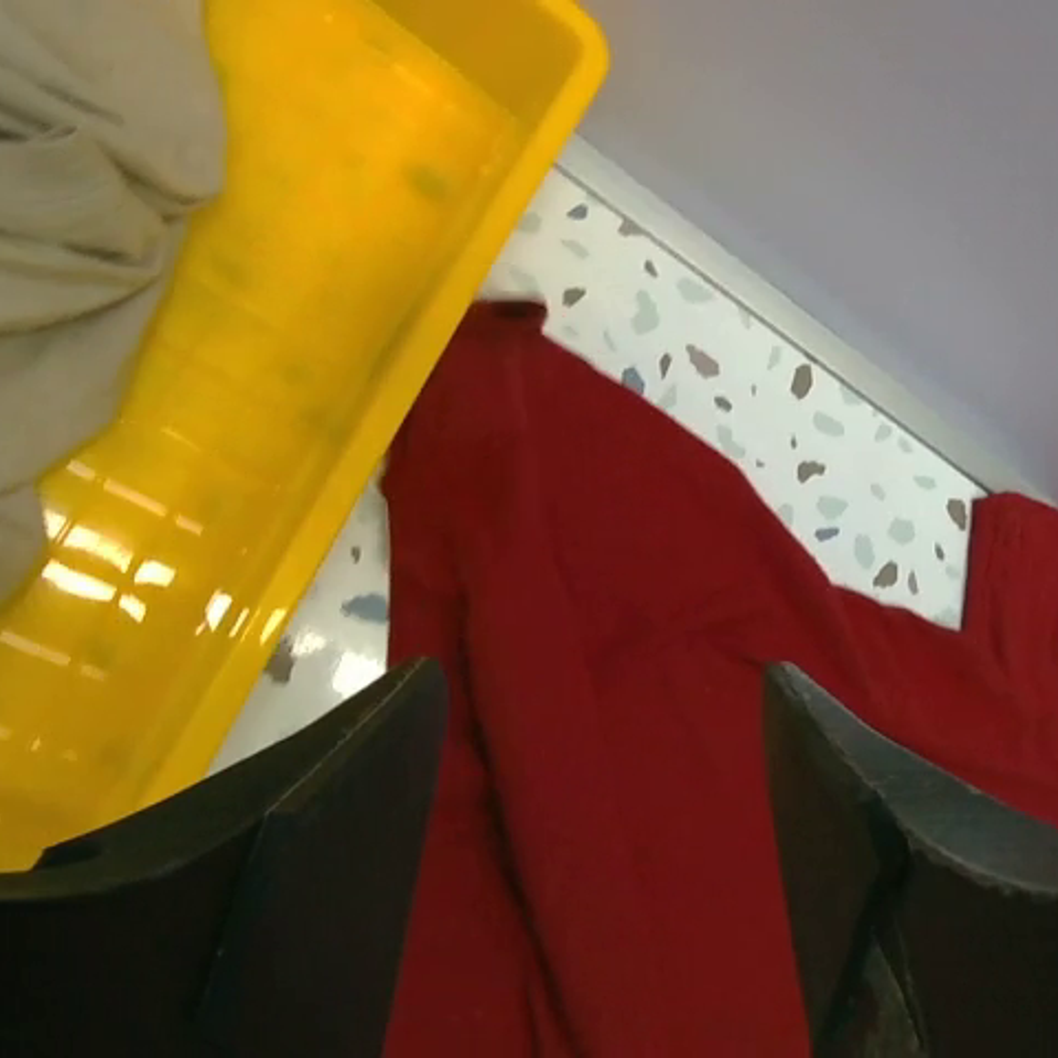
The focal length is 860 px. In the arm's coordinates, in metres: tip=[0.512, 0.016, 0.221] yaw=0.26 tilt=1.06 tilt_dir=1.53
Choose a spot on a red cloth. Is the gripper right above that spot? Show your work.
Red cloth: pixel (600, 583)
Where the gripper would land: (367, 668)
Gap right in the image ≈ 0.099 m
Gap up in the image ≈ 0.037 m
Image right, in the arm's axes = (cos(yaw), sin(yaw)) = (cos(0.26), sin(0.26)) = (0.966, 0.257)
Image up, in the arm's axes = (-sin(yaw), cos(yaw)) = (-0.257, 0.966)
Move = gap right * image right + gap up * image up = 0.099 * (0.966, 0.257) + 0.037 * (-0.257, 0.966) = (0.086, 0.061) m
New position = tip + move = (0.512, 0.016) + (0.086, 0.061) = (0.598, 0.077) m
Length of the move = sqrt(0.086^2 + 0.061^2) = 0.105 m
Lined up (within 0.02 m)? 0.105 >= 0.02, so no
